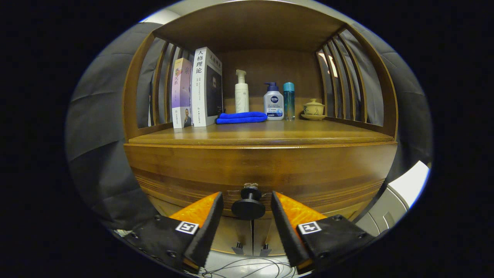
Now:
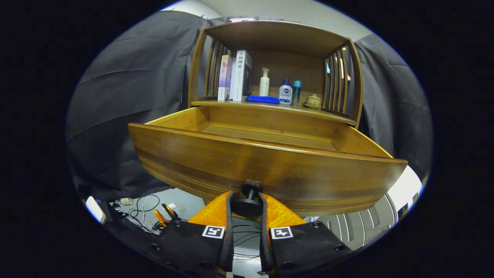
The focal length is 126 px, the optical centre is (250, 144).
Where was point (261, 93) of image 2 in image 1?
[238, 108]
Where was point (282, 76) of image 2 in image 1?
[265, 79]
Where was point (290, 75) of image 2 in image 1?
[276, 76]
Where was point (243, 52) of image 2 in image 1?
[203, 50]
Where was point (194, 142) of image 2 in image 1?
moved
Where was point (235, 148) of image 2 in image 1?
moved
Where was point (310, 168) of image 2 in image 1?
moved
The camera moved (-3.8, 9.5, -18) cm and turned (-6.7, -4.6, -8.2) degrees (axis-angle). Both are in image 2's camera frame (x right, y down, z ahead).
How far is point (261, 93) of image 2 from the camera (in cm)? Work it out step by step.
Match in image 1: (238, 108)
Lens distortion: too large to triangulate
Depth ≈ 52.9 cm
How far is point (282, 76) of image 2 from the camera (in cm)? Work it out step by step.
Match in image 1: (265, 79)
Lens distortion: too large to triangulate
Depth ≈ 55.7 cm
